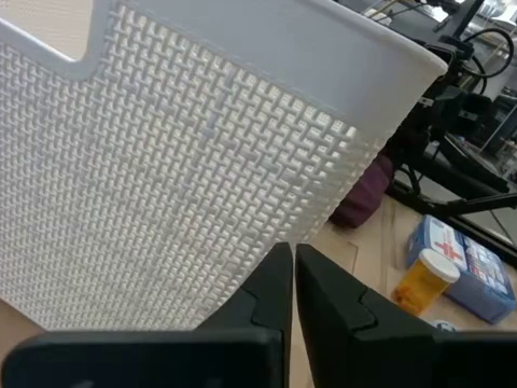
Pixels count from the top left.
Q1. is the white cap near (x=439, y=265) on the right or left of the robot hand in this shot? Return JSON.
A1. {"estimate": "right"}

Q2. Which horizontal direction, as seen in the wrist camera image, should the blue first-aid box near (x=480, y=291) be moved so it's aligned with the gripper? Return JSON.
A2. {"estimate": "left"}

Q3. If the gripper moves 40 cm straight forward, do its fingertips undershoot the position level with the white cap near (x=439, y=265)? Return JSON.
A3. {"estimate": false}

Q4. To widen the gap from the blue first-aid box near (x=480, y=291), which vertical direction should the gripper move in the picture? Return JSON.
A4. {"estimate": "up"}

